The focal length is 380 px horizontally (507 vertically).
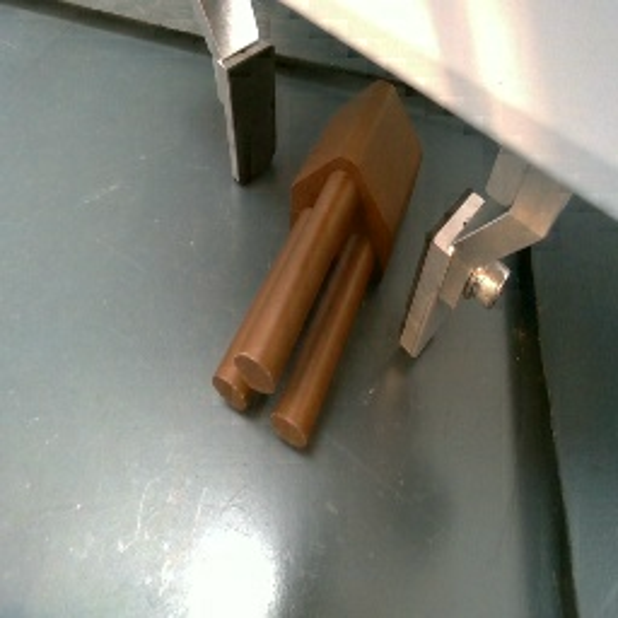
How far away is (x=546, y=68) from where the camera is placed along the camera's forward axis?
60mm

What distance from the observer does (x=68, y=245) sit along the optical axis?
14.8 centimetres

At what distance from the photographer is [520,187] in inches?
3.44

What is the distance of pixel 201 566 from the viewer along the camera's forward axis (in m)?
0.102

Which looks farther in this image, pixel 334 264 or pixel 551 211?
pixel 334 264

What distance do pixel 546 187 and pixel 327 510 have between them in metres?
0.084

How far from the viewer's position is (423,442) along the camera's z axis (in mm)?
120

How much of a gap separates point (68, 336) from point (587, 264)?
0.589ft

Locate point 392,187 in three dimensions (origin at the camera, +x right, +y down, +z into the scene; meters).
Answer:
(0.032, -0.033, 0.132)

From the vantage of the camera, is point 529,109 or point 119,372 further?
point 119,372

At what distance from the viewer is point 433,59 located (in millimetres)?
70

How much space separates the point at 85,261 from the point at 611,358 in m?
0.180

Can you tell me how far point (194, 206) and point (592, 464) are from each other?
15.3cm

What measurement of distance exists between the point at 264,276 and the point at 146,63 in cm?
13.1

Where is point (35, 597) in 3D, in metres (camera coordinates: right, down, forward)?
(-0.069, 0.055, 0.097)

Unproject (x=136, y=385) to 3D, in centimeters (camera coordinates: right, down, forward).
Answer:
(-5.4, 1.8, 12.4)

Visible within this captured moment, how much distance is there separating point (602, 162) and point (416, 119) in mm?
150

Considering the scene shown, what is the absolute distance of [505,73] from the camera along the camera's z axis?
6.3 cm

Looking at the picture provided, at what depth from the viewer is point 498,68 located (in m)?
0.064

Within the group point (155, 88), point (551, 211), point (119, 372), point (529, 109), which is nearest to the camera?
point (529, 109)

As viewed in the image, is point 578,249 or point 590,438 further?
point 578,249

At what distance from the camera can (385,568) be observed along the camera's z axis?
0.340 feet

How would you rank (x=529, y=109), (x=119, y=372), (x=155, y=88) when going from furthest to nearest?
(x=155, y=88)
(x=119, y=372)
(x=529, y=109)
